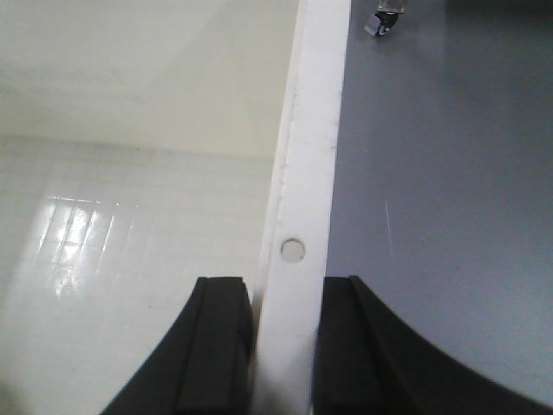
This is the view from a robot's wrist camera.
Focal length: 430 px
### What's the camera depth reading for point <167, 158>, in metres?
About 0.368 meters.

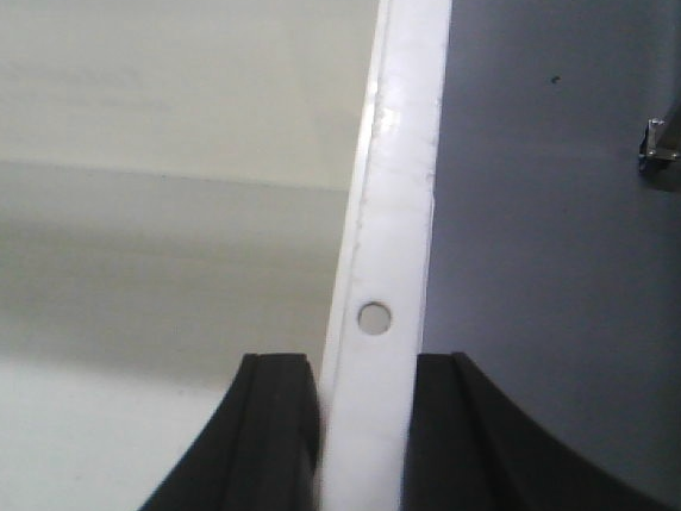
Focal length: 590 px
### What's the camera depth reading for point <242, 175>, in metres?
About 0.369 meters.

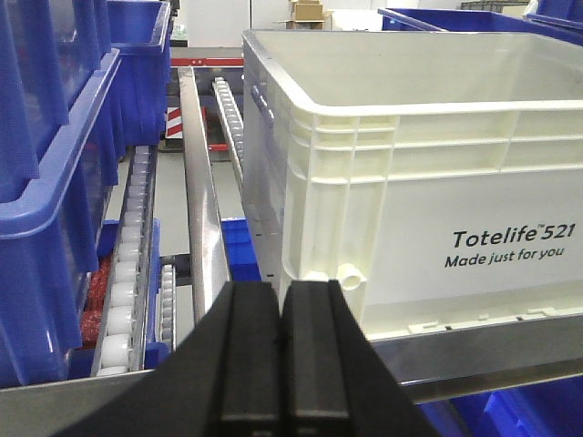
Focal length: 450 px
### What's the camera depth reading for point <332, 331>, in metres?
About 0.094 meters.

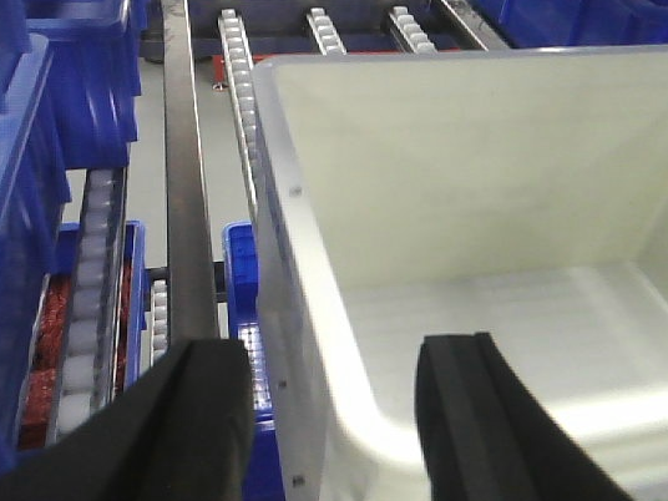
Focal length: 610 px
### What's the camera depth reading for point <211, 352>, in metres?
About 0.114 meters.

